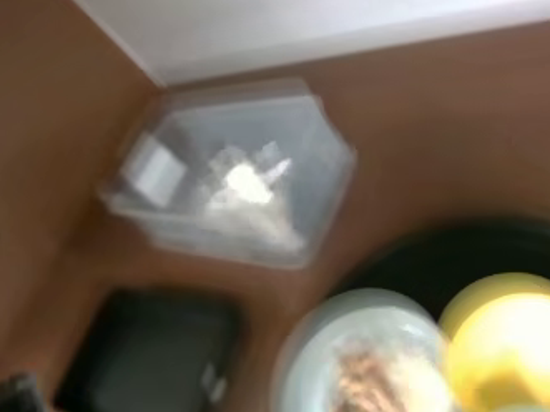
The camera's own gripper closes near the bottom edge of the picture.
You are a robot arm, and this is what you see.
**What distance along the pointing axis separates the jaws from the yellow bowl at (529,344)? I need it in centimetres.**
Approximately 29.4 cm.

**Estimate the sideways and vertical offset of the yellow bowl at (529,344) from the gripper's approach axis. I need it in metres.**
The alignment correction needed for the yellow bowl at (529,344) in the gripper frame is 0.193 m to the right and 0.222 m down.

